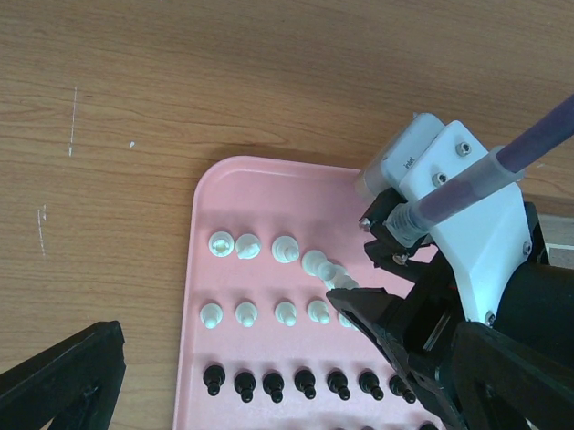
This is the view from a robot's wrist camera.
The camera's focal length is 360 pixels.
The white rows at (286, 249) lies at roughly 25.5 centimeters from the camera.
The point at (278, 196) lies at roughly 26.1 centimeters from the camera.
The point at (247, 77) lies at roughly 25.8 centimeters from the camera.
